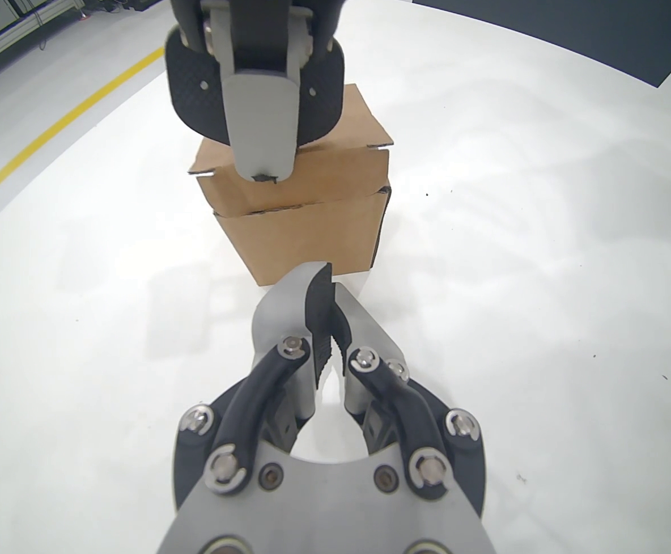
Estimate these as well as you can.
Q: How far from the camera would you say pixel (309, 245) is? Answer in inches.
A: 6.4 inches
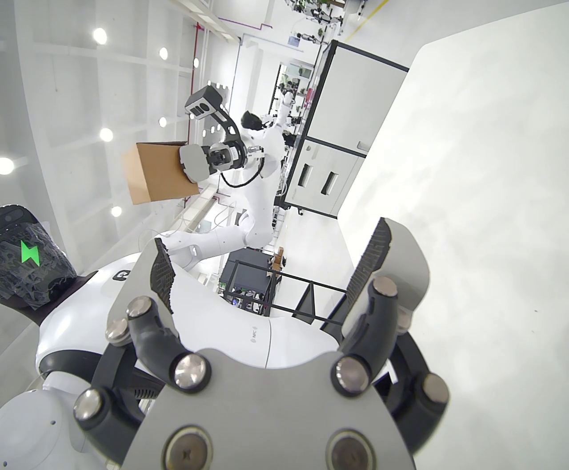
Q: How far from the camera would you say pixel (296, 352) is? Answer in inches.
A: 18.3 inches
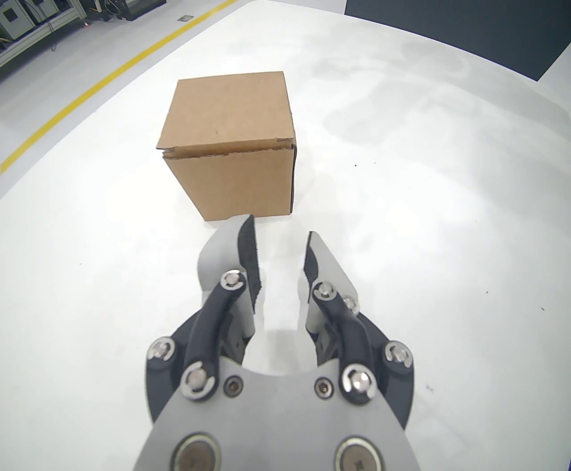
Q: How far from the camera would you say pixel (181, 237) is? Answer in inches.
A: 7.6 inches
